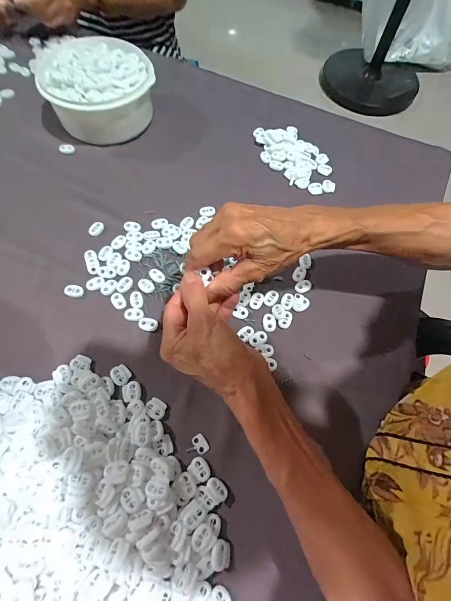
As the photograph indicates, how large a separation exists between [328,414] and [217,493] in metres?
0.14

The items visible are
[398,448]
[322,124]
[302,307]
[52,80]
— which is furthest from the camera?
[322,124]

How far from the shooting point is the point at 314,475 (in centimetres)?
23.7

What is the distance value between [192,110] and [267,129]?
13.5 centimetres

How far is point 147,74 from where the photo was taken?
47.0cm

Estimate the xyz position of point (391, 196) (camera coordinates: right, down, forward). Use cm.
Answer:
(33.0, -20.7, 63.9)

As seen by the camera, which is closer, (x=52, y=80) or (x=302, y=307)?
(x=302, y=307)

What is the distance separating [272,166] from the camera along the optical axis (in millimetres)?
500

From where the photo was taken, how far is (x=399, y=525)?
263mm

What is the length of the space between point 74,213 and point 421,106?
167.9 centimetres

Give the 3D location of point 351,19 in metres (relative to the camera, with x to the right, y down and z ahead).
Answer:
(0.688, -1.545, 1.759)

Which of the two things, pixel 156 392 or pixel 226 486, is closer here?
pixel 226 486

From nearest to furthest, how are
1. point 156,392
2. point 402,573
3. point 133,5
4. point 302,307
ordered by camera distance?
point 402,573
point 156,392
point 302,307
point 133,5

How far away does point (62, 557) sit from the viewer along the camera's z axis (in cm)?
26.4

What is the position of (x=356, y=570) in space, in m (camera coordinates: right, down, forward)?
(0.085, 0.176, 0.210)

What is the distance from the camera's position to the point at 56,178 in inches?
18.34

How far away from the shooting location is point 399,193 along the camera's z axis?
24.82 inches

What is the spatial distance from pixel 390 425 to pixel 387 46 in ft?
5.38

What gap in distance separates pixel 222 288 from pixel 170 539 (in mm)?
223

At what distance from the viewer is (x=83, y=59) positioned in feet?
1.52

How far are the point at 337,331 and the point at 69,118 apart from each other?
0.47 meters

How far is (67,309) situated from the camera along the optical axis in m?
0.38
